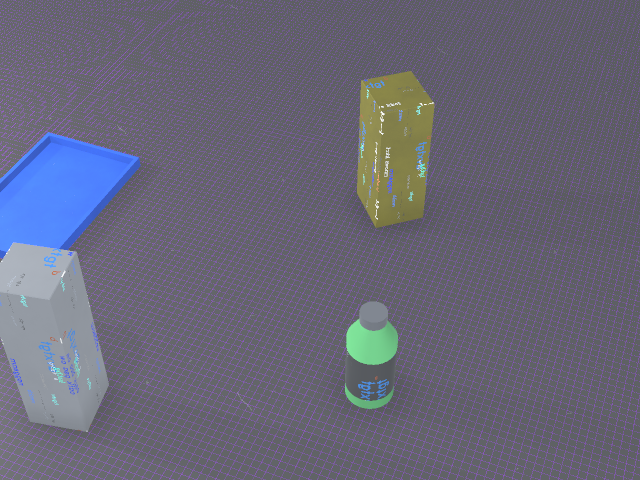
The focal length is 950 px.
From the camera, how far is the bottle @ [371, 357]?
100.8 cm.
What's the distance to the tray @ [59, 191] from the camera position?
133.5 cm.
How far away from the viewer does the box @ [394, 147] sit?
119.8 cm.
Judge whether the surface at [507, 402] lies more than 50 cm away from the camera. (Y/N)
Y.
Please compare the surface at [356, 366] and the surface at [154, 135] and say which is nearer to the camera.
The surface at [356, 366].
